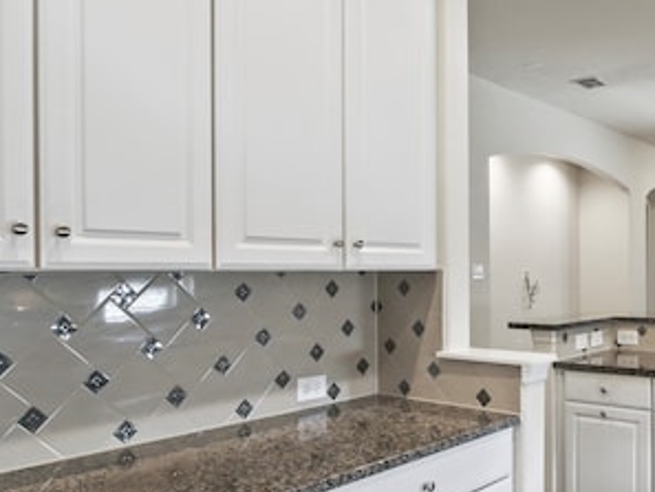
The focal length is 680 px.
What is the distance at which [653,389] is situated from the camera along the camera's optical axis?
289cm

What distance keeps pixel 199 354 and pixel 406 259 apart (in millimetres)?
691

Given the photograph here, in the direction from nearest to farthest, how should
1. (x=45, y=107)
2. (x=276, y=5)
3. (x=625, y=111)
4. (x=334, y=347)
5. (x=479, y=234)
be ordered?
(x=45, y=107), (x=276, y=5), (x=334, y=347), (x=479, y=234), (x=625, y=111)

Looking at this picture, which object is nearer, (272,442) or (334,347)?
(272,442)

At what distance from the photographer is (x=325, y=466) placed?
1.70m

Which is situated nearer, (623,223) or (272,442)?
(272,442)

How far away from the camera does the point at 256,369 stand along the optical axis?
225cm

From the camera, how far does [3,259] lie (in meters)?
1.48

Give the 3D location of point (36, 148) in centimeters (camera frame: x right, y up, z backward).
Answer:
(-56, 19, -152)

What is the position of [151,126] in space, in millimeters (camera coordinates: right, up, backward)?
(-384, 272, -1681)

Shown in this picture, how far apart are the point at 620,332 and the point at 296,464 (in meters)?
2.63

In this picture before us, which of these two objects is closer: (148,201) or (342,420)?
(148,201)

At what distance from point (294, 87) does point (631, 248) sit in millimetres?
5744

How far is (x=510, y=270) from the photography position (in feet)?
20.2

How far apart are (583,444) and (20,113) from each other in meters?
2.80

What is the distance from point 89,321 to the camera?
1.94 meters

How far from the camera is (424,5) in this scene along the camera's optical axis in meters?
2.29

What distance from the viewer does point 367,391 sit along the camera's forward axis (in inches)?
99.7

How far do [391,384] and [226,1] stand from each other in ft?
4.63

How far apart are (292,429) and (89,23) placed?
1.22 meters

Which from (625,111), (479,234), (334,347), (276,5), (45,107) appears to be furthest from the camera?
(625,111)

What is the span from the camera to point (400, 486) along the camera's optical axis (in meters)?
1.77

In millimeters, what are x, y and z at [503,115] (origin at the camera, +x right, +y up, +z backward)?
(1384, 1020, -5140)
